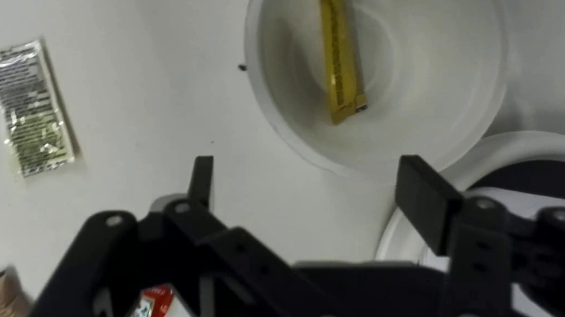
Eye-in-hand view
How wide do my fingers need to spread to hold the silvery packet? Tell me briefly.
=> Around 0.035m, I'd say.
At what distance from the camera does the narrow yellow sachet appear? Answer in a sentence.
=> It's roughly 0.261m from the lens.
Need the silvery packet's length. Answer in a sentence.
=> I'd put the silvery packet at 0.078m.
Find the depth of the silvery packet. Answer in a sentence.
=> Its depth is about 0.244m.
